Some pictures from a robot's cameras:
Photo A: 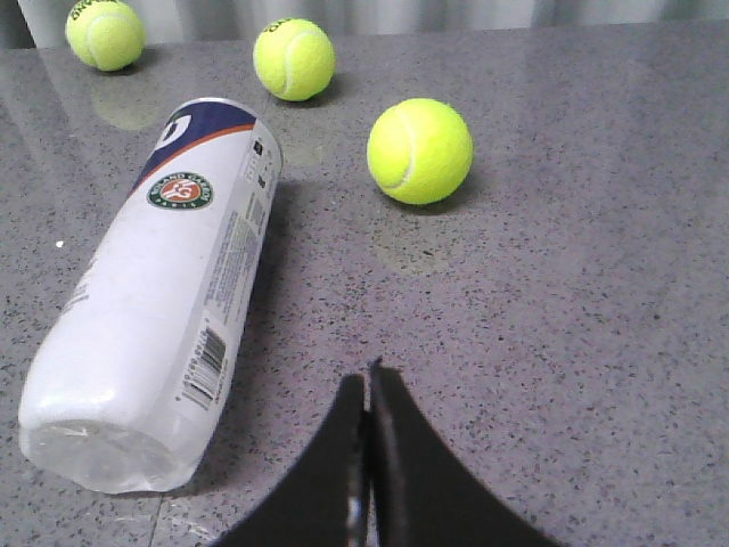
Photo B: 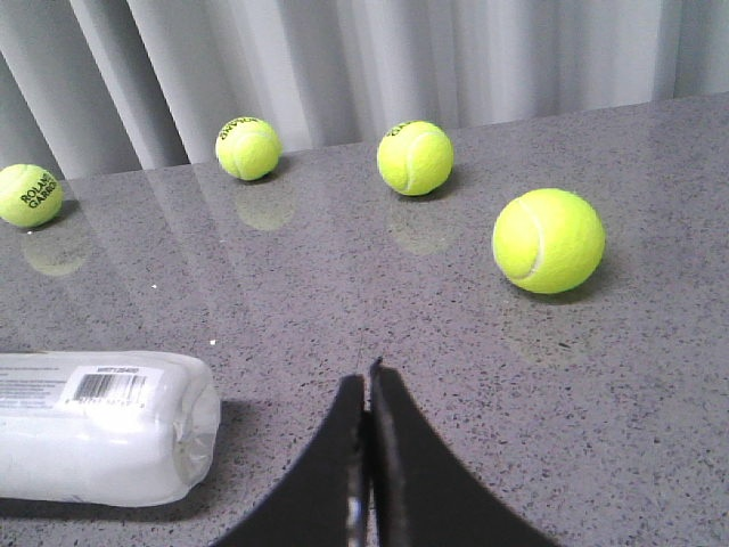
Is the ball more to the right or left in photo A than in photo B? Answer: left
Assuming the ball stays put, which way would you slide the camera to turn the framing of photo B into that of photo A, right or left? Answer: right
